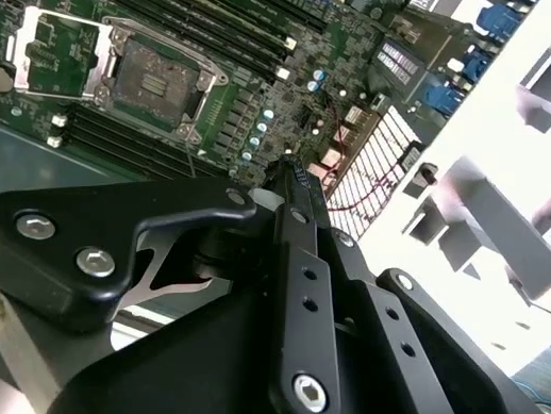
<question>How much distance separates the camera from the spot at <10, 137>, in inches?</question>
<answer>14 in.</answer>
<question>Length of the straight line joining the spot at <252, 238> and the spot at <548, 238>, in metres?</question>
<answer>0.40 m.</answer>
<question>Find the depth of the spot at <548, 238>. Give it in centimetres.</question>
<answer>41 cm.</answer>
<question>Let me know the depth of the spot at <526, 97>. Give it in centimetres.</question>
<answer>36 cm.</answer>
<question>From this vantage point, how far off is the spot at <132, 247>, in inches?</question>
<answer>3 in.</answer>
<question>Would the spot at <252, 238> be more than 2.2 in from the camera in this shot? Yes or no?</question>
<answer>Yes.</answer>
